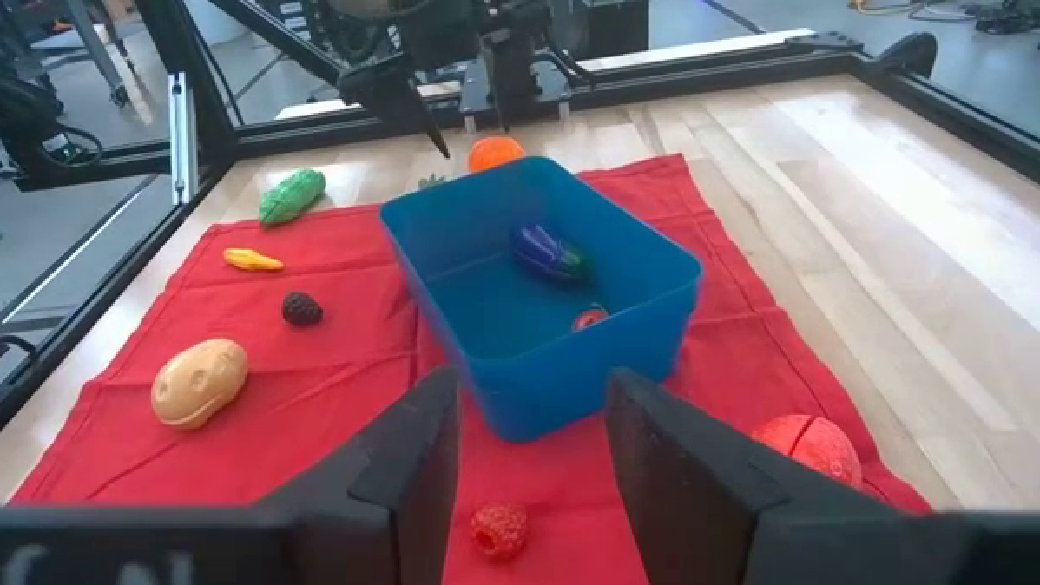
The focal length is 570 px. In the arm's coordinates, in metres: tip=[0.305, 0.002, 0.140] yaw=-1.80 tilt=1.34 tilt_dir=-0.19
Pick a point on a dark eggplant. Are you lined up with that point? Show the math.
Dark eggplant: at (549, 256)
Going straight down, the gripper lands: below the picture
Offset right in the picture ≈ 0.018 m
Offset up in the picture ≈ 0.266 m
Picture right, in the arm's axes = (cos(yaw), sin(yaw)) = (cos(-1.80), sin(-1.80)) = (-0.227, -0.974)
Picture up, in the arm's axes = (-sin(yaw), cos(yaw)) = (0.974, -0.227)
Move = offset right * picture right + offset up * picture up = 0.018 * (-0.227, -0.974) + 0.266 * (0.974, -0.227) = (0.255, -0.078) m
Goal = tip + move = (0.305, 0.002) + (0.255, -0.078) = (0.560, -0.076) m
Length of the move = sqrt(0.255^2 + (-0.078)^2) = 0.267 m
Lined up (within 0.02 m)? 0.267 >= 0.02, so no
